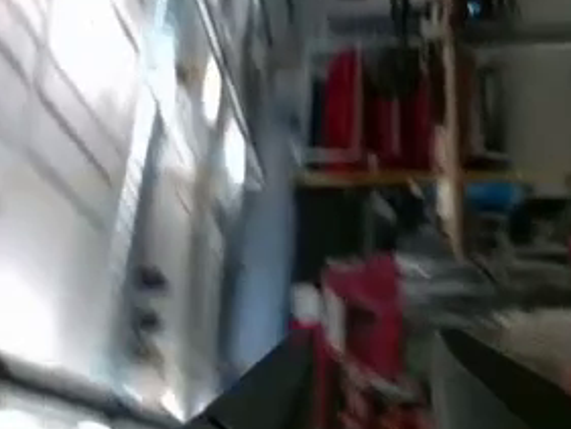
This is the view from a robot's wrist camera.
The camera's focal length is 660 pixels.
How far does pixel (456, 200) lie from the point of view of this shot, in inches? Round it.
90 in

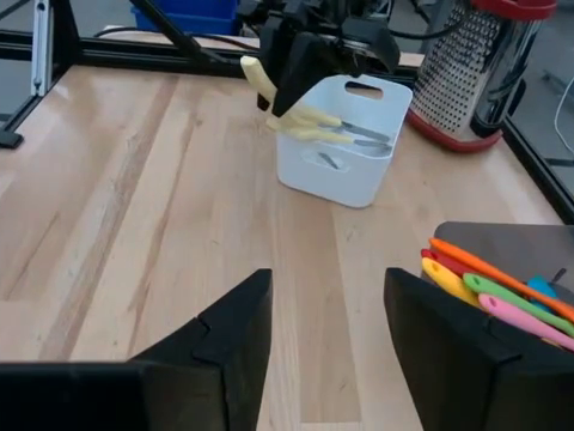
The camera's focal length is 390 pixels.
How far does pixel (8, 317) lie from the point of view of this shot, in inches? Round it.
13 in

